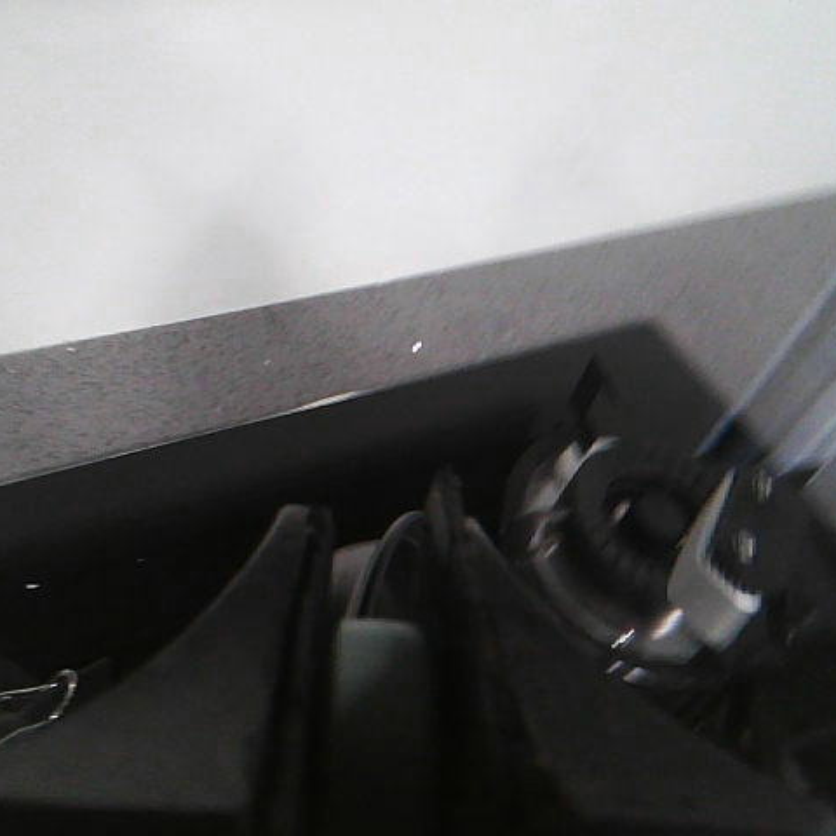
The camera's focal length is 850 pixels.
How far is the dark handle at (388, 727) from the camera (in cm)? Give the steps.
Physical size: about 1.1 cm
Opposite edges: (330, 727), (434, 727)
Size in the image = 434 - 330 = 104 px
Distance from the camera = focal length * physical size / size in the image = 850 * 1.1 / 104 = 9.0 cm
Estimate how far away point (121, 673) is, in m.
0.42
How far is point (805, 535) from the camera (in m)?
0.29
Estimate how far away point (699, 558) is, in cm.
28.5
